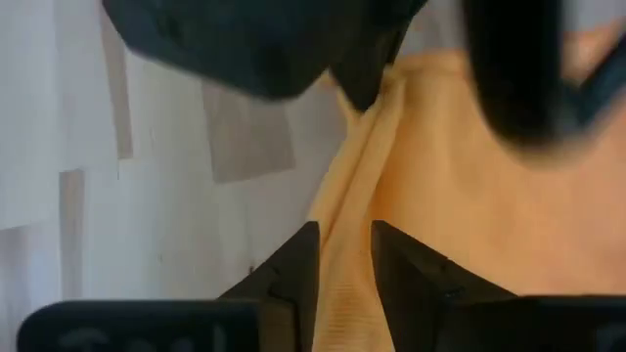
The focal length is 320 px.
Q1. Tell me the distance from the camera to the surface at (576, 64).
(1) 117.4 centimetres
(2) 62.1 centimetres
(3) 32.8 centimetres
(4) 17.4 centimetres
A1. (4) 17.4 centimetres

Q2. The surface at (33, 198) is how far from the camera?
(1) 47.5 centimetres
(2) 28.8 centimetres
(3) 17.4 centimetres
(4) 78.5 centimetres
A2. (3) 17.4 centimetres

Q3. What's the camera's distance to the surface at (15, 314)?
(1) 26.3 centimetres
(2) 16.2 centimetres
(3) 10.0 centimetres
A3. (2) 16.2 centimetres

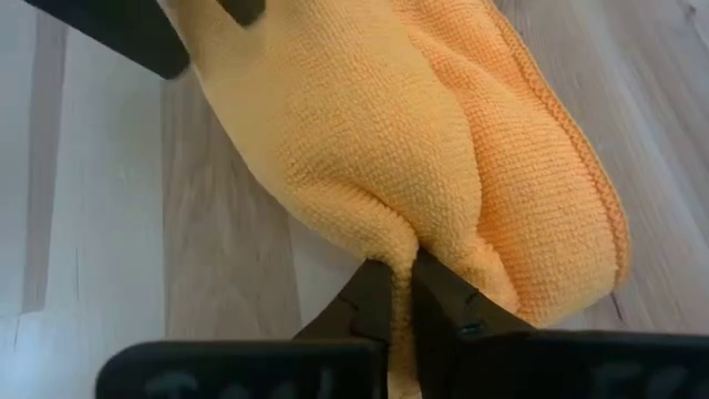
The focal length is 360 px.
Q4. Tell me the distance from the camera to the surface at (85, 128).
(1) 6.6 centimetres
(2) 13.1 centimetres
A4. (2) 13.1 centimetres

Q5. The surface at (520, 269) is how far from the camera?
(1) 10.0 centimetres
(2) 18.9 centimetres
A5. (1) 10.0 centimetres

Q6. What's the camera's distance to the surface at (606, 264)?
(1) 6.6 centimetres
(2) 10.0 centimetres
A6. (2) 10.0 centimetres

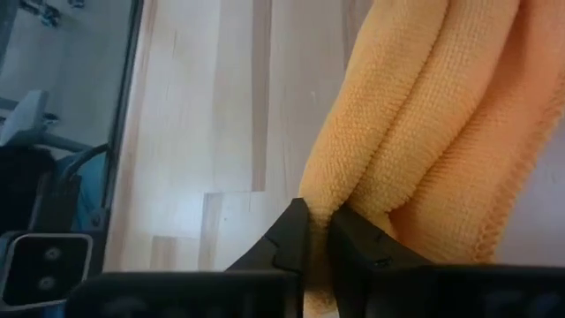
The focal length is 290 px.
Q7. Tell me the distance from the camera to the surface at (291, 56).
(1) 23.9 centimetres
(2) 9.1 centimetres
(3) 14.7 centimetres
(4) 38.9 centimetres
A7. (3) 14.7 centimetres

Q8. The surface at (37, 221) is how far from the camera?
(1) 29.6 centimetres
(2) 16.1 centimetres
A8. (2) 16.1 centimetres

Q9. What's the camera's distance to the surface at (263, 172)?
(1) 14.4 centimetres
(2) 9.8 centimetres
A9. (1) 14.4 centimetres

